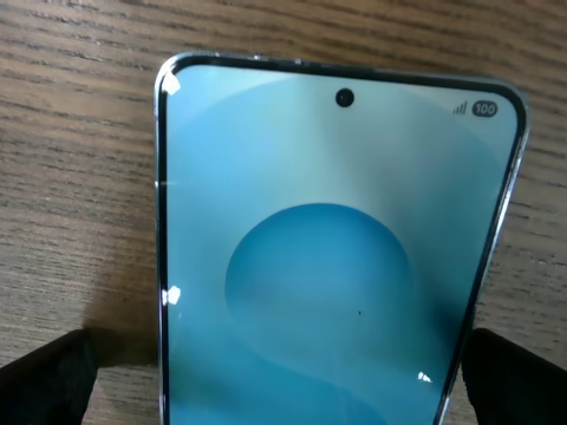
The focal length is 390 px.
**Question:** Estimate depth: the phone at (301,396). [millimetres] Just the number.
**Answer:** 94

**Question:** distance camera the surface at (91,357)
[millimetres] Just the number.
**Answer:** 93

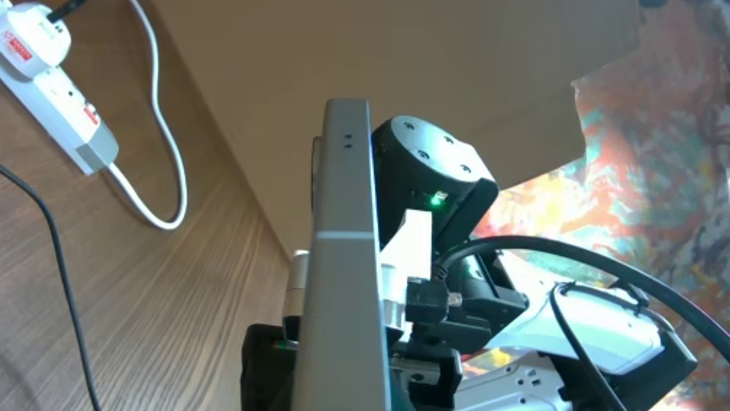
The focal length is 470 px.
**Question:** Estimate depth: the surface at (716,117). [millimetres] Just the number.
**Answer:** 2479

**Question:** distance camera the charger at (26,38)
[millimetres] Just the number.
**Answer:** 360

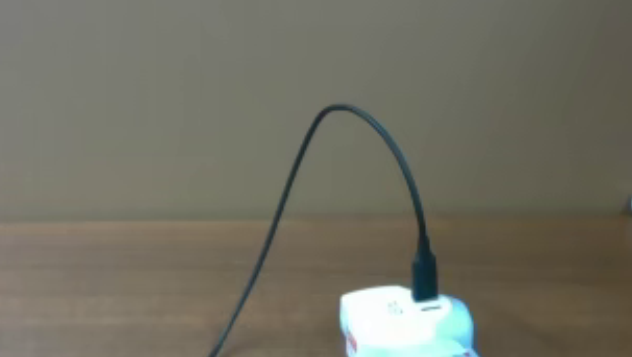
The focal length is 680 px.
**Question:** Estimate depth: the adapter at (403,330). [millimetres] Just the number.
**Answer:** 356

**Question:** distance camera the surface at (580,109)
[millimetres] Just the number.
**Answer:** 604

